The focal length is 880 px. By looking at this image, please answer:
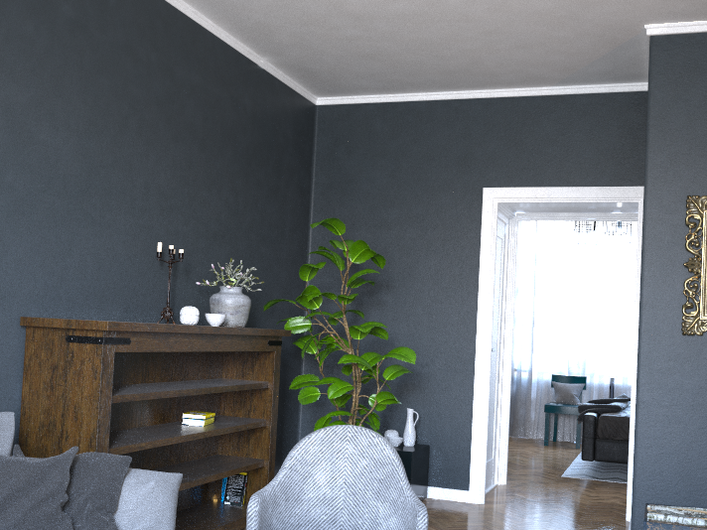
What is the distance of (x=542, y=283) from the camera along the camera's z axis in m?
10.7

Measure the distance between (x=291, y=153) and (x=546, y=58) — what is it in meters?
1.95

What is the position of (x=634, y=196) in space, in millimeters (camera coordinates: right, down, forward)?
(1921, -471, 6084)

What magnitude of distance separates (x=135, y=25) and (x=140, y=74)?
0.25 metres

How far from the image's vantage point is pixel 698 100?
4956 millimetres

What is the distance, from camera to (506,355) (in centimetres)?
722

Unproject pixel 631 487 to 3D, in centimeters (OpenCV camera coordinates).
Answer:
(187, 151, 593)

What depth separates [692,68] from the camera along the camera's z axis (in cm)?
498

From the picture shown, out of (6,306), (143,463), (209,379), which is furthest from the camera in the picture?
(209,379)

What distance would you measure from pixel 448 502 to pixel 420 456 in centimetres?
42

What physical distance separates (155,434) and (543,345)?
7095 millimetres

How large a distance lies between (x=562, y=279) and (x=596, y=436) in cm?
315

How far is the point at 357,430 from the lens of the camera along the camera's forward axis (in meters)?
3.42

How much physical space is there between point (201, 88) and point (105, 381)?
220 centimetres

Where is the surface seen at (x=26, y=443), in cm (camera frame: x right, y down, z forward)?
(-142, 77, 377)

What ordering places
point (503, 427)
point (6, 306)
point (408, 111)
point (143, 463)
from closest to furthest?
1. point (6, 306)
2. point (143, 463)
3. point (408, 111)
4. point (503, 427)

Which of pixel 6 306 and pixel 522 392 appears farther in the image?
pixel 522 392

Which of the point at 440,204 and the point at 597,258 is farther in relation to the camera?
the point at 597,258

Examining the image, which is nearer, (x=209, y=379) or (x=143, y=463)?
(x=143, y=463)

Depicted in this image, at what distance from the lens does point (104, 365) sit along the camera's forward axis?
12.1 feet

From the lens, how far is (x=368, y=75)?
6.30m

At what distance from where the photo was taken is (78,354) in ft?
12.2

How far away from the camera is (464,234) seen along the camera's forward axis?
6.49m
